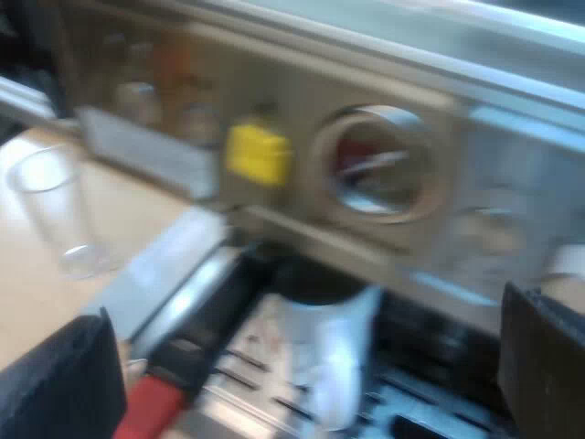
depth of the wooden table near (37, 302)
Roughly is fine.
approximately 49 centimetres

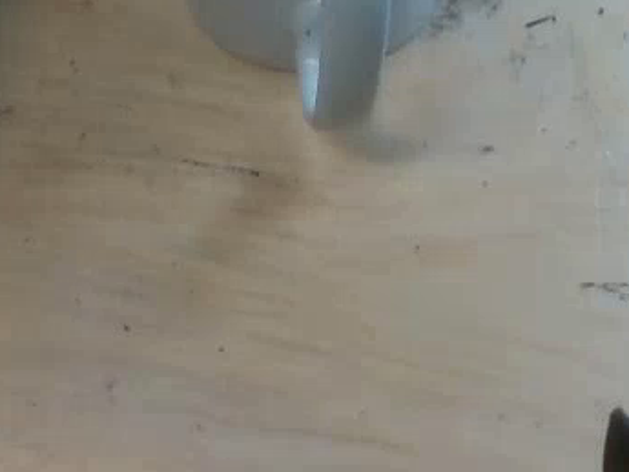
depth of point (210, 208)
Roughly is fine.
approximately 31 centimetres

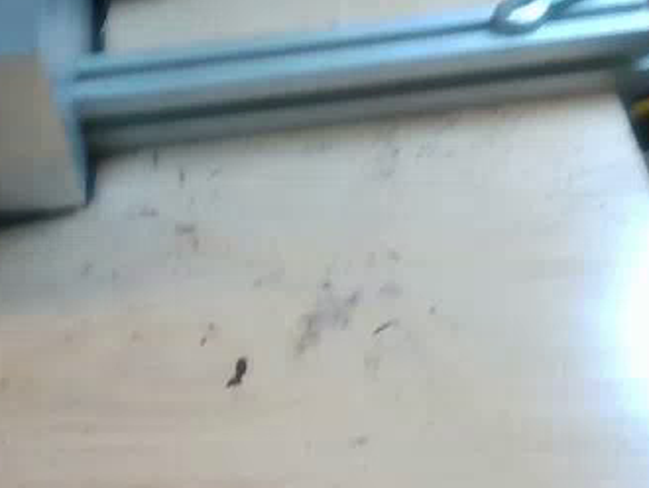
depth of point (238, 363)
Roughly is fine.
approximately 43 centimetres

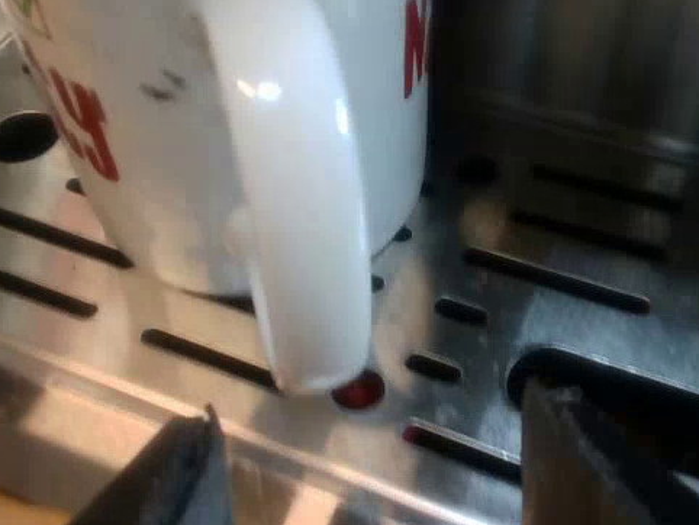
depth of the mug near (174, 68)
Roughly is fine.
approximately 14 centimetres

